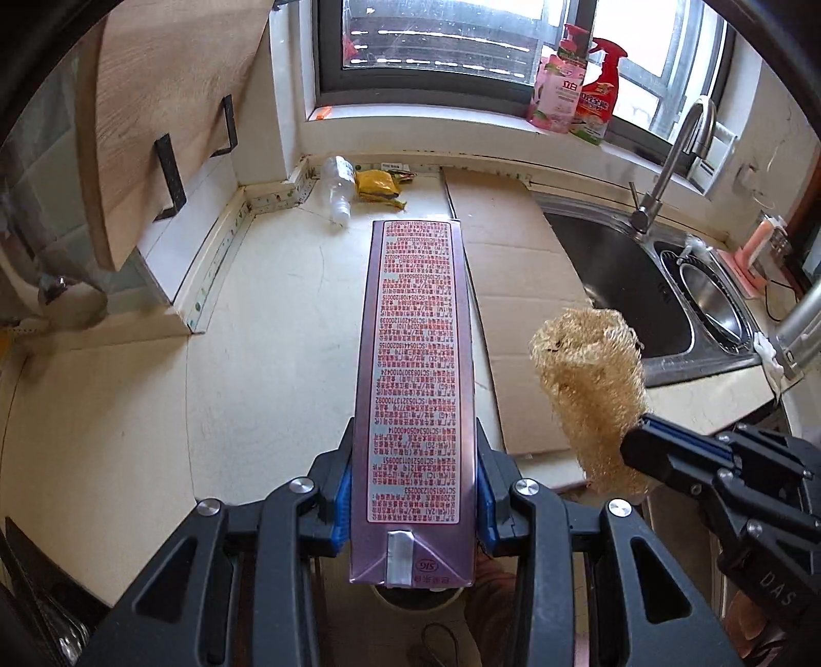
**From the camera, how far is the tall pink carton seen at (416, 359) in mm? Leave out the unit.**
96

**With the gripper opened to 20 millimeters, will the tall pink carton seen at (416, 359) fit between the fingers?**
no

